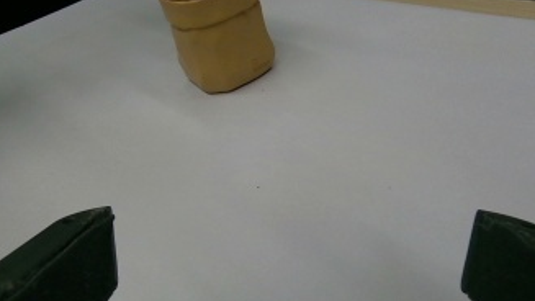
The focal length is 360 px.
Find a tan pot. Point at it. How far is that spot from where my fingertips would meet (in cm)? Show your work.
Where the fingertips would meet: at (281, 212), depth: about 11.2 cm
Tan pot: at (226, 49), depth: about 28.0 cm
Ahead = object depth - fingertip depth = 28.0 - 11.2 = 16.8 cm
Right of the fingertips: about -3.0 cm
Down from the fingertips: about -11.8 cm
Distance = sqrt(ahead^2 + right^2 + down^2) = sqrt(16.8^2 + (-3.0)^2 + (-11.8)^2) = 20.7 cm
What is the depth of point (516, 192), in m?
0.18
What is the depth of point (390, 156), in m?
0.22
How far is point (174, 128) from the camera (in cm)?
28.4
